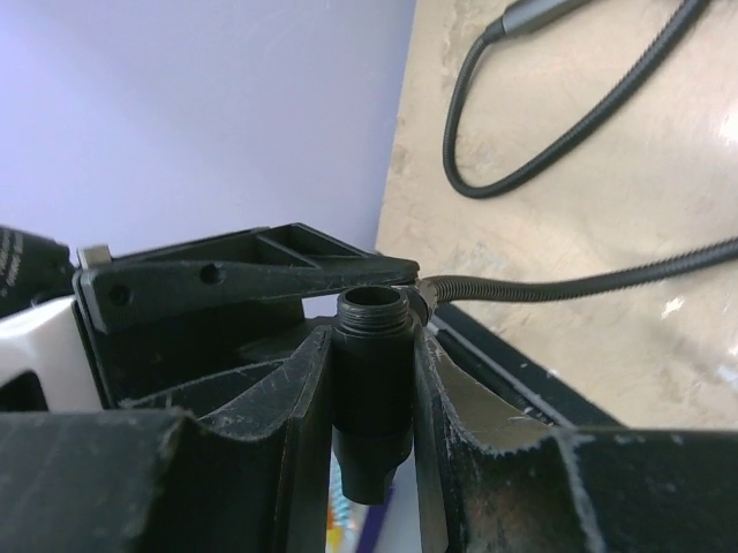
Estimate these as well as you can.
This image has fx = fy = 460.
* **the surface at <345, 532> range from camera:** 72.5 cm
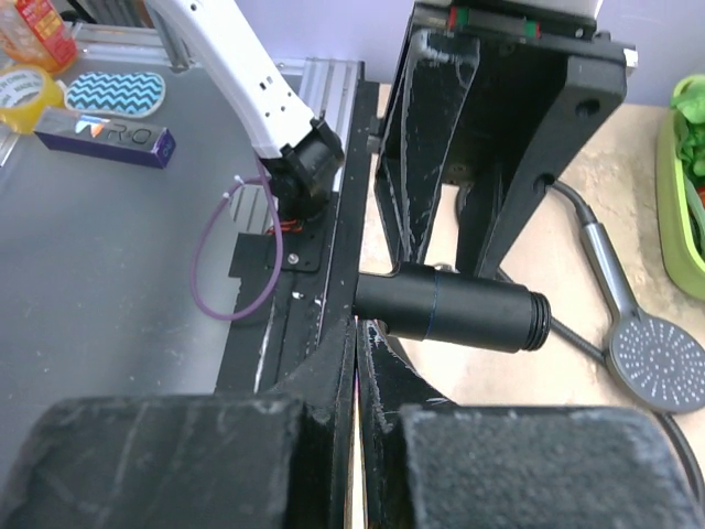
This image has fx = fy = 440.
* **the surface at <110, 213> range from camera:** 59.9 cm
